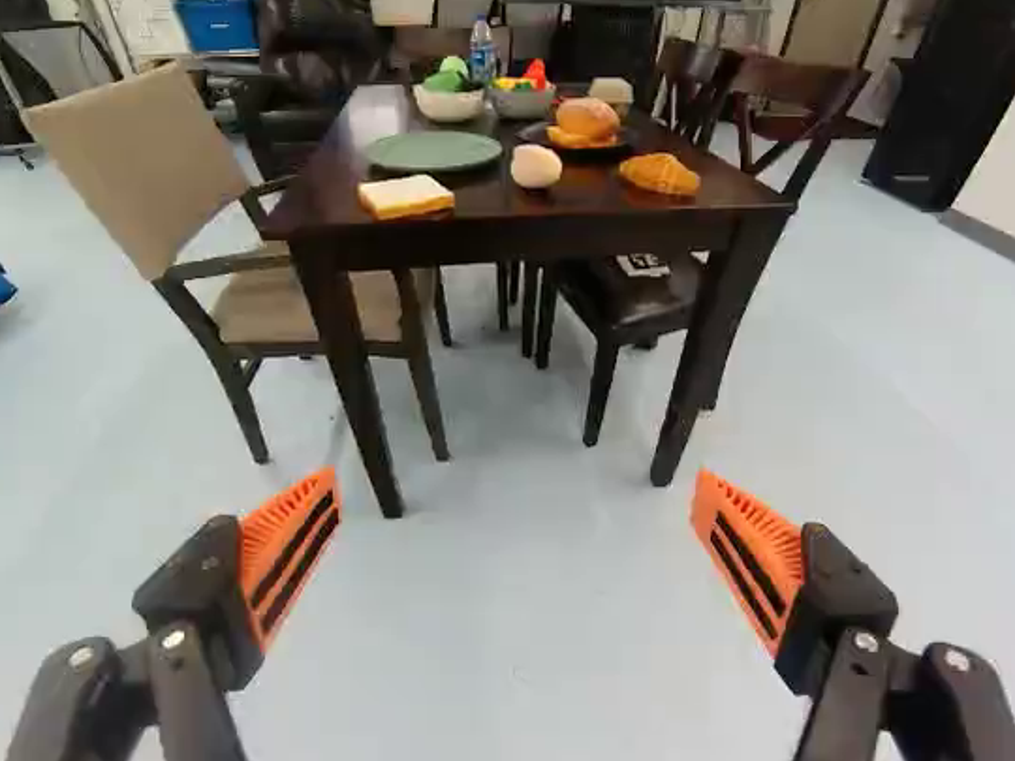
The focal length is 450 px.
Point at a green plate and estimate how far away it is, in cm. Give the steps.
Pixel: (410, 153)
Opposite edges: (365, 152), (500, 152)
Apparent size = 500 - 365 = 135 px
True size: about 24.5 cm
Distance from the camera = focal length * true size / apparent size = 450 * 24.5 / 135 = 81.7 cm
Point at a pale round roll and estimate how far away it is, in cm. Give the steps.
Pixel: (589, 119)
Opposite edges: (561, 107), (617, 128)
Apparent size = sqrt((617 - 561)^2 + (128 - 107)^2) = 60 px
True size: about 11.9 cm
Distance from the camera = focal length * true size / apparent size = 450 * 11.9 / 60 = 89.2 cm
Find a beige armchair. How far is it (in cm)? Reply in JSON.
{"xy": [138, 147], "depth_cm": 78.4}
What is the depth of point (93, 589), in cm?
92.4
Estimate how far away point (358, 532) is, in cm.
103.0
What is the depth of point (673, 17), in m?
3.706
